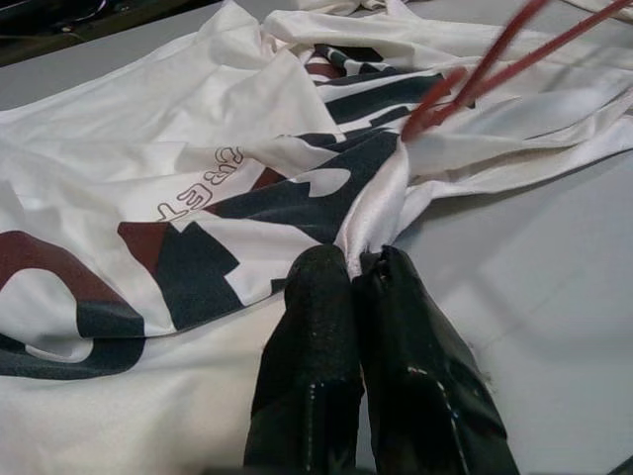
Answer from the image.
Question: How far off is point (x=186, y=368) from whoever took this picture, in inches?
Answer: 5.6 in

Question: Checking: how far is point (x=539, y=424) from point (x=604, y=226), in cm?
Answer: 9.8 cm

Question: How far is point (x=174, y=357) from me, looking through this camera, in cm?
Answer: 14.9 cm

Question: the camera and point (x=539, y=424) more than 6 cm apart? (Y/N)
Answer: Y

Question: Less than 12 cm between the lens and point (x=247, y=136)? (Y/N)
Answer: N

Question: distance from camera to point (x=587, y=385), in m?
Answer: 0.130 m

